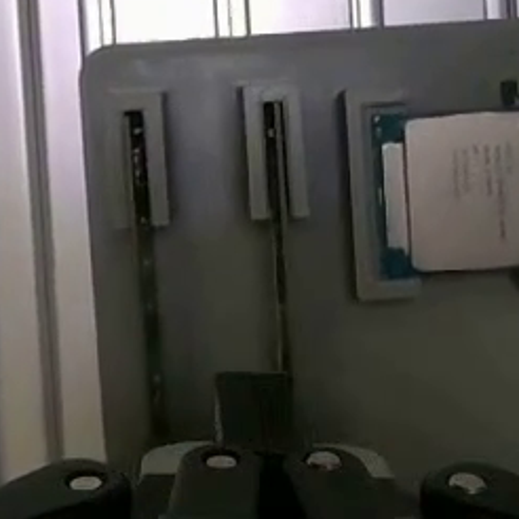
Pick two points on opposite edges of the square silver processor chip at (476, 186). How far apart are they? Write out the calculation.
Real span ≈ 4.2 cm
Edges: (472, 115), (481, 269)
Apparent span = √((481 - 472)² + (269 - 115)²) = 154 px
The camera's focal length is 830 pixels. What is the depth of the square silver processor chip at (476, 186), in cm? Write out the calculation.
Distance = focal length × real span / apparent span = 830 × 4.2 / 154 = 22.6 cm
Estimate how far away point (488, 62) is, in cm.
23.8
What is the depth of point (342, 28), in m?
0.239
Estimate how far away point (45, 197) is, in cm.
24.6
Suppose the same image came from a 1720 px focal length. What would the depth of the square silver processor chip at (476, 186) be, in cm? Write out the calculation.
Distance = focal length × real span / apparent span = 1720 × 4.2 / 154 = 46.9 cm
